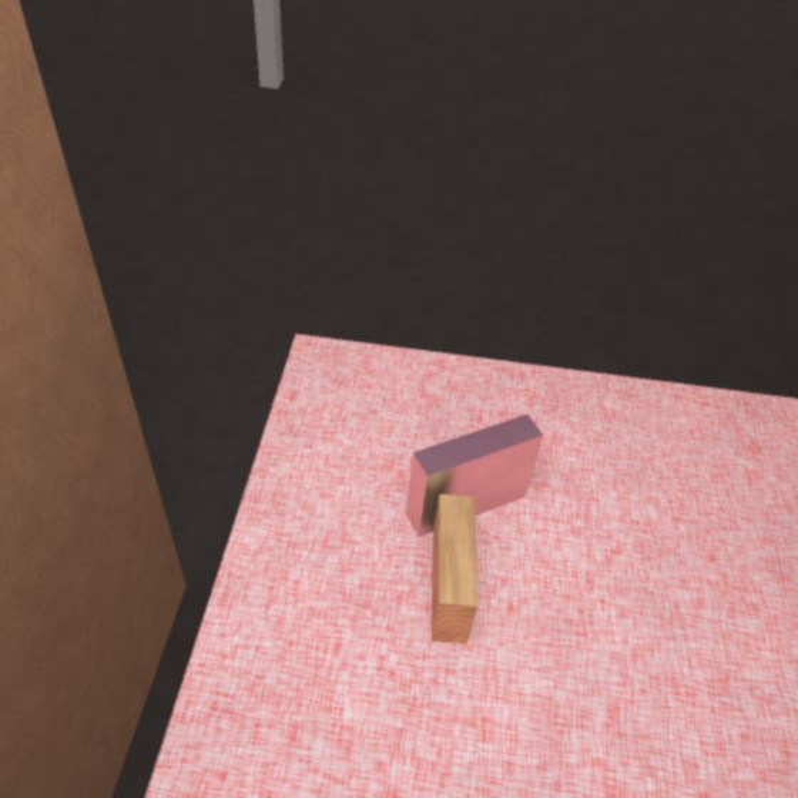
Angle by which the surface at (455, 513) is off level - 0 degrees
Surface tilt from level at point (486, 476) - 90 degrees
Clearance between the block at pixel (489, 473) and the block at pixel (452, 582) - 5 millimeters
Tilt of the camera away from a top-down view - 43 degrees
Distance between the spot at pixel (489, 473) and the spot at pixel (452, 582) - 136 millimeters
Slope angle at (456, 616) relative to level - 90 degrees
